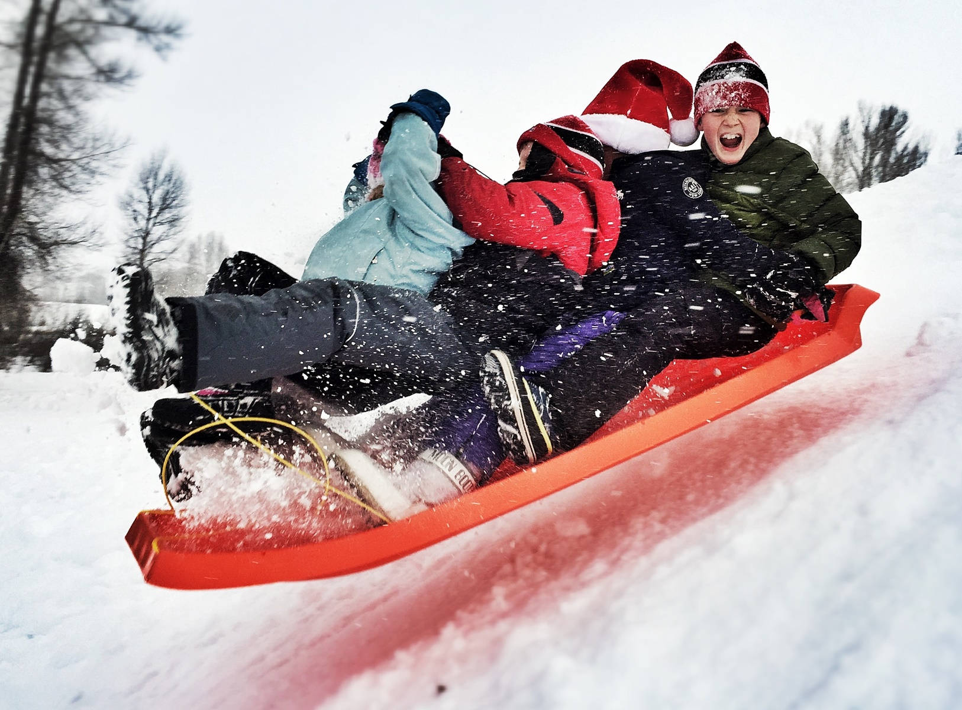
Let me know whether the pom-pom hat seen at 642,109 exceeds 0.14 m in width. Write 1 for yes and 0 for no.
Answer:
1
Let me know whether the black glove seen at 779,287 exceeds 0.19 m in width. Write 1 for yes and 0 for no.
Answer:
0
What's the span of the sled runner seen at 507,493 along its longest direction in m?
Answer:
I'd put the sled runner seen at 507,493 at 1.2 m.
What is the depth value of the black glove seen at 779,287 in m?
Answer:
1.3 m or so.
